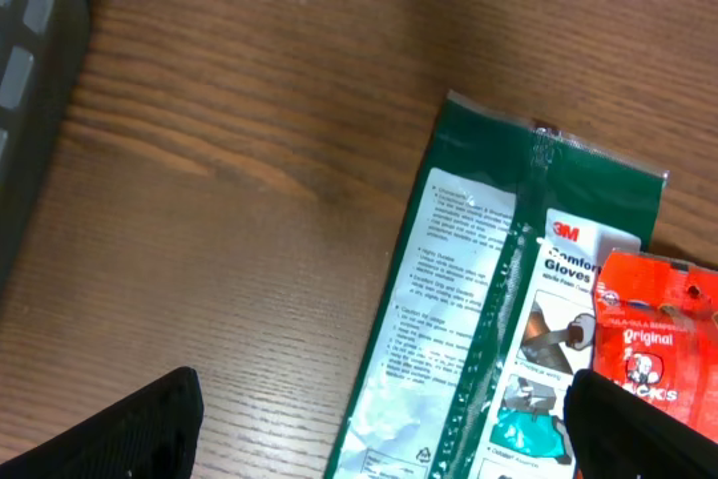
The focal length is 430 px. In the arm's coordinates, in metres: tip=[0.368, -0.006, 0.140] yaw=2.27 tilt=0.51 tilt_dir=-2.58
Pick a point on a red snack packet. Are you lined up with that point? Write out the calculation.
Red snack packet: pixel (692, 321)
Going straight down, the gripper lands at: (354, 312)
Gap right in the picture ≈ 0.178 m
Gap up in the picture ≈ -0.001 m
Picture right, in the arm's axes = (cos(yaw), sin(yaw)) = (cos(2.27), sin(2.27)) = (-0.644, 0.765)
Picture up, in the arm's axes = (-sin(yaw), cos(yaw)) = (-0.765, -0.644)
Move = gap right × picture right + gap up × picture up = 0.178 × (-0.644, 0.765) + (-0.001) × (-0.765, -0.644) = (-0.114, 0.137) m
Target = tip + move = (0.368, -0.006) + (-0.114, 0.137) = (0.254, 0.131) m
Length of the move = √((-0.114)² + 0.137²) = 0.178 m
Lined up (within 0.02 m)? 0.178 ≥ 0.02, so no
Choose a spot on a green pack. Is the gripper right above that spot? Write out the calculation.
Green pack: pixel (524, 198)
Going straight down, the gripper lands at: (354, 312)
Gap right in the picture ≈ 0.096 m
Gap up in the picture ≈ 0.066 m
Picture right, in the arm's axes = (cos(yaw), sin(yaw)) = (cos(2.27), sin(2.27)) = (-0.644, 0.765)
Picture up, in the arm's axes = (-sin(yaw), cos(yaw)) = (-0.765, -0.644)
Move = gap right × picture right + gap up × picture up = 0.096 × (-0.644, 0.765) + 0.066 × (-0.765, -0.644) = (-0.112, 0.031) m
Target = tip + move = (0.368, -0.006) + (-0.112, 0.031) = (0.256, 0.025) m
Length of the move = √((-0.112)² + 0.031²) = 0.116 m
Lined up (within 0.02 m)? 0.116 ≥ 0.02, so no
